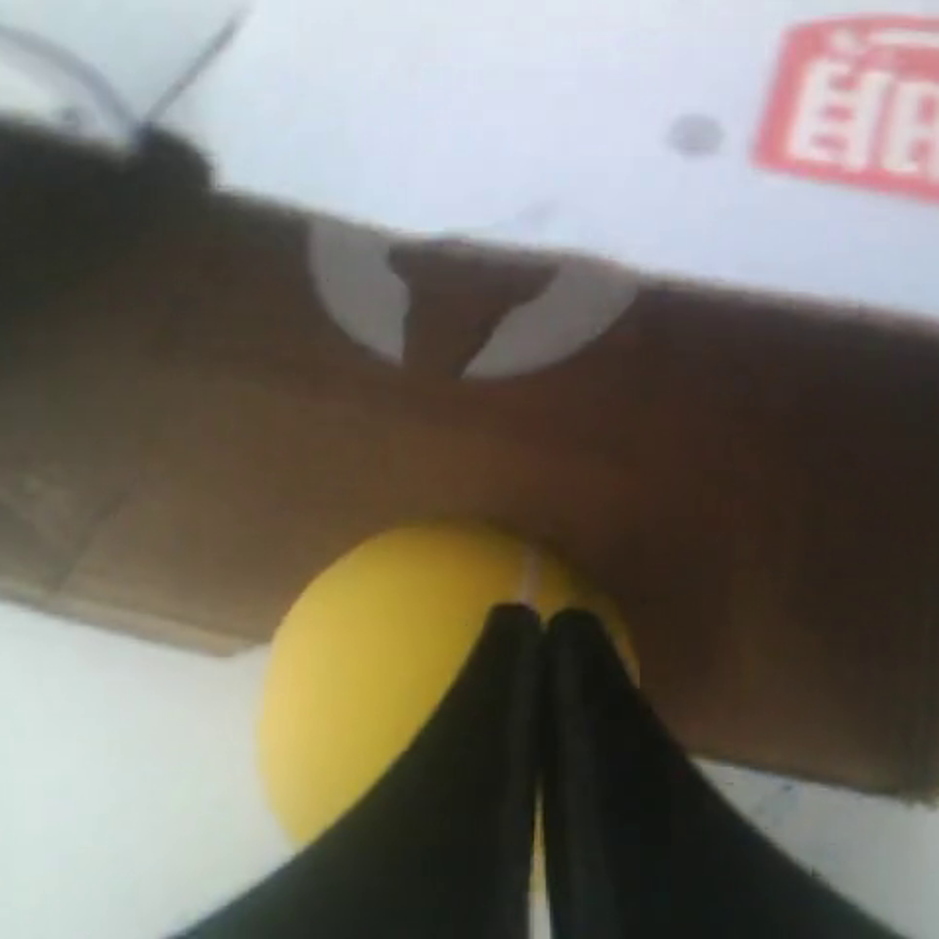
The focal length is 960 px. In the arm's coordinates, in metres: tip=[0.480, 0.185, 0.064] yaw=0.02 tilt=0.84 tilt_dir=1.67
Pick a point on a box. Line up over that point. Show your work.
Box: at (630, 382)
Spot straight below the gripper: (556, 750)
Error right in the picture ≈ 0.014 m
Error up in the picture ≈ 0.071 m
Picture right, in the arm's axes = (cos(yaw), sin(yaw)) = (cos(0.02), sin(0.02)) = (1.000, 0.020)
Picture up, in the arm's axes = (-sin(yaw), cos(yaw)) = (-0.020, 1.000)
Move = error right · picture right + error up · picture up = 0.014 · (1.000, 0.020) + 0.071 · (-0.020, 1.000) = (0.013, 0.071) m
Target = tip + move = (0.480, 0.185) + (0.013, 0.071) = (0.493, 0.256) m
Distance to move = √(0.013² + 0.071²) = 0.072 m
Already lined up (within 0.02 m)? 0.072 ≥ 0.02, so no
